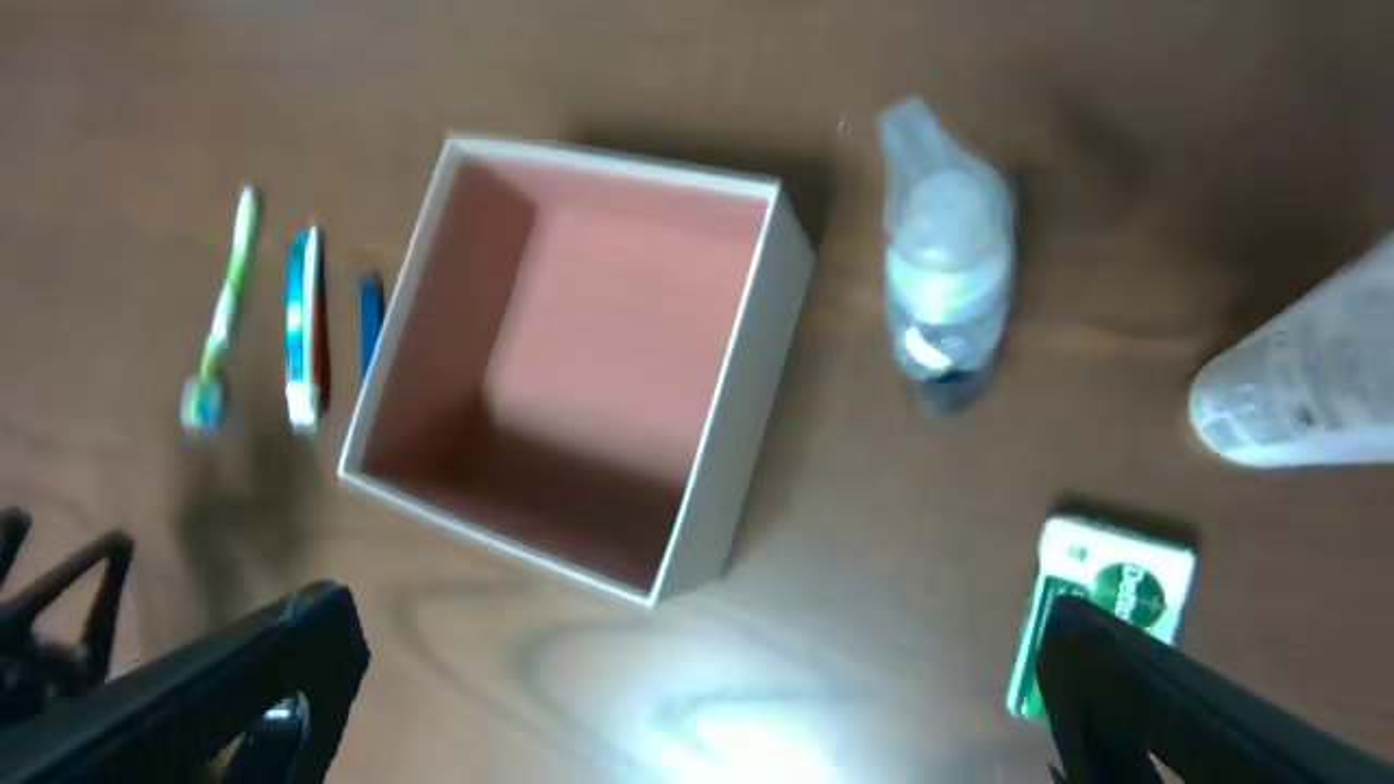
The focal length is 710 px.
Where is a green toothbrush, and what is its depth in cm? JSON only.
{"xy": [205, 393], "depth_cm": 53.6}
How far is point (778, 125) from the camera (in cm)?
41.3
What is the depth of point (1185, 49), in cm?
34.5
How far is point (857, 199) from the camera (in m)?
0.390
